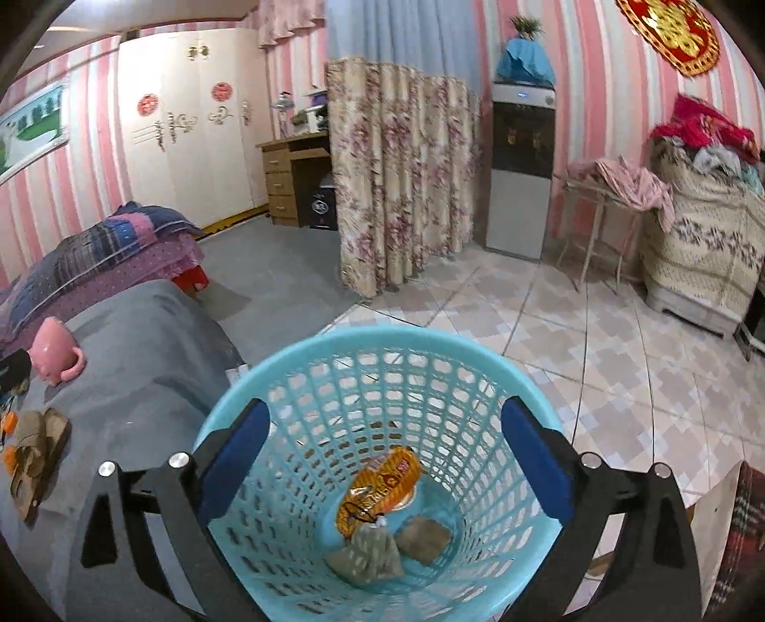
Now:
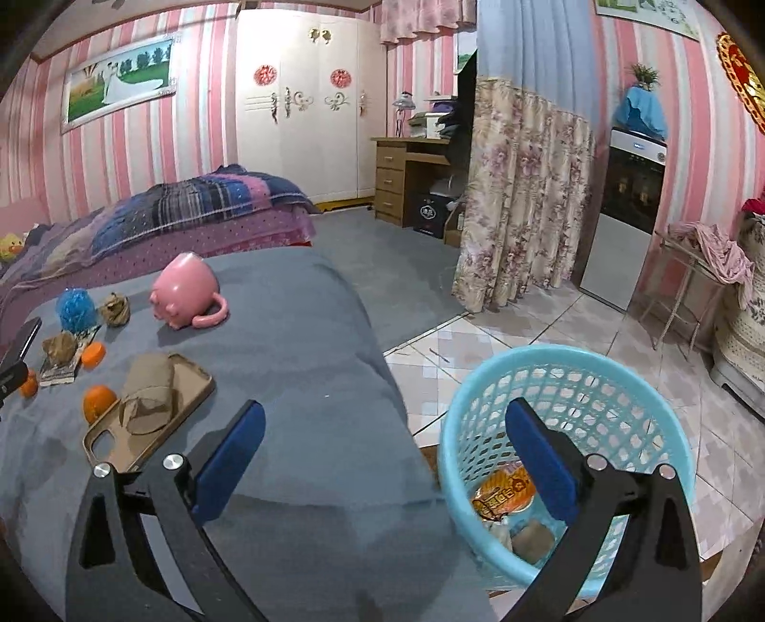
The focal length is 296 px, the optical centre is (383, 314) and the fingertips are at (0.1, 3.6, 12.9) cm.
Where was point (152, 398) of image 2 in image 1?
[32, 446]
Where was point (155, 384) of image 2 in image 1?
[29, 434]
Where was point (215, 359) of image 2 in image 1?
[72, 405]
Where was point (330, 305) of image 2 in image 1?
[152, 334]
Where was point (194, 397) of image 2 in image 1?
[58, 440]
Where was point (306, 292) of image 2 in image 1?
[140, 326]
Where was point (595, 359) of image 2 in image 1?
[414, 334]
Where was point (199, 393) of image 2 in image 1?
[60, 435]
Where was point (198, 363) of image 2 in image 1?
[62, 411]
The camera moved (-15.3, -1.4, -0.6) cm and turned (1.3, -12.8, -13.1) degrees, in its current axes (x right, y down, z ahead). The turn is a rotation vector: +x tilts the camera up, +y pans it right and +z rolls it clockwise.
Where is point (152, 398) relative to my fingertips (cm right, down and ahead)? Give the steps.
Same point in image 1: (32, 446)
Lens distortion: too large to triangulate
Depth ~ 16.5 cm
Right of the camera ~ -17.4 cm
Down from the camera ~ 6.3 cm
From the fingertips = (right, down, depth) - fingertips = (-17.4, 6.3, 16.5) - (0.1, 3.6, 12.9) = (-17.5, 2.7, 3.6) cm
Between the fingers? no
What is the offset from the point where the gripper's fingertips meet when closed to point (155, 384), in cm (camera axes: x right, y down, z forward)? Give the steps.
Same point in image 1: (29, 434)
Lens distortion: too large to triangulate
Depth ~ 17.5 cm
Right of the camera ~ -17.9 cm
Down from the camera ~ 5.5 cm
From the fingertips = (right, down, depth) - fingertips = (-17.9, 5.5, 17.5) - (0.1, 3.6, 12.9) = (-18.0, 1.9, 4.6) cm
Between the fingers? no
